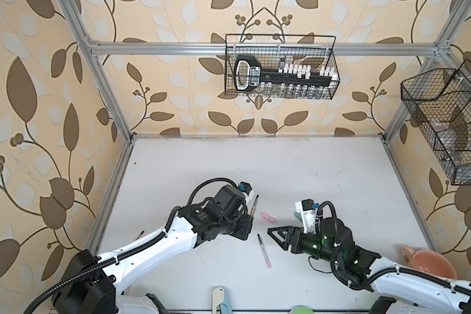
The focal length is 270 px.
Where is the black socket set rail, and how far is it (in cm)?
(249, 73), 84.7 cm
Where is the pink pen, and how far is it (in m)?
(266, 256), 0.883 m
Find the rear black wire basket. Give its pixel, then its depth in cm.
(257, 66), 82.8 cm
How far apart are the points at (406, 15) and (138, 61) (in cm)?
90.9
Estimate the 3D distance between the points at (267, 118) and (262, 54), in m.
0.31
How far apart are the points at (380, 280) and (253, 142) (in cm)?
77.8
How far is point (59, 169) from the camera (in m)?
0.82
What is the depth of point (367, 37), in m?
0.91
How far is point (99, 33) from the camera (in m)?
0.92
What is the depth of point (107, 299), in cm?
40.6
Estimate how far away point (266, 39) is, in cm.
92.1
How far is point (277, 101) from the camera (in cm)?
112.2
